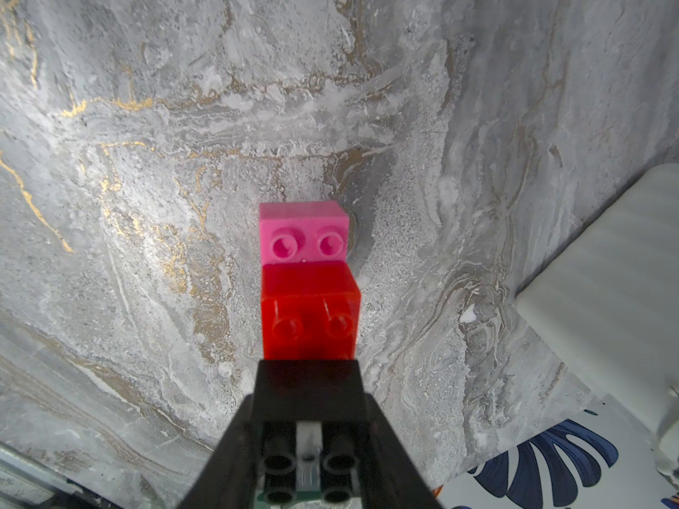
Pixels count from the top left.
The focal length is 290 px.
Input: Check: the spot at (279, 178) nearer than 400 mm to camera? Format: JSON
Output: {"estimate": true}
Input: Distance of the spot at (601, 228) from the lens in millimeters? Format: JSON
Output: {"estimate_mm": 276}
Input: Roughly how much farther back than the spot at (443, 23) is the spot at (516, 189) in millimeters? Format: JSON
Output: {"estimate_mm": 72}
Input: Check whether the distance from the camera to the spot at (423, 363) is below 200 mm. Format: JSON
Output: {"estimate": false}
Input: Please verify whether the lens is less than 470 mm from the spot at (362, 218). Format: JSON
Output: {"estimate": true}
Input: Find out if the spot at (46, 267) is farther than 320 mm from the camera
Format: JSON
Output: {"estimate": false}
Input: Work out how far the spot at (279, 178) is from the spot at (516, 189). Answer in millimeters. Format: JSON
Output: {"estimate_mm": 193}
